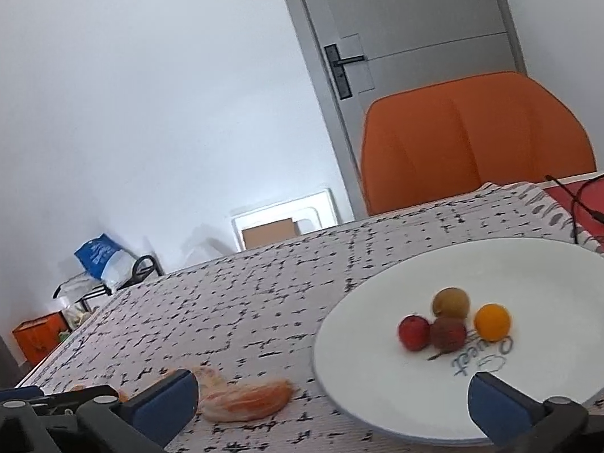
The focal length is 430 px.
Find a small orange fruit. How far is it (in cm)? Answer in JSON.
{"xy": [493, 319], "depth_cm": 25.7}
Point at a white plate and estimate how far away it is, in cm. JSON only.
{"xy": [575, 311], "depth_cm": 24.6}
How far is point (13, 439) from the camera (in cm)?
6.5
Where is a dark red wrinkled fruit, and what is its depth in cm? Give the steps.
Position in the image: (414, 327)
Endpoints: (414, 315), (414, 351)
Size in pixels = 351 - 315 = 36 px
True size: about 2.4 cm
Distance = focal length * true size / size in pixels = 430 * 2.4 / 36 = 28.7 cm
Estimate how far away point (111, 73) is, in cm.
164.2
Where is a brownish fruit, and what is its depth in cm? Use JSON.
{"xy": [452, 304], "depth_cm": 28.9}
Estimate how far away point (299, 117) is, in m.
1.700
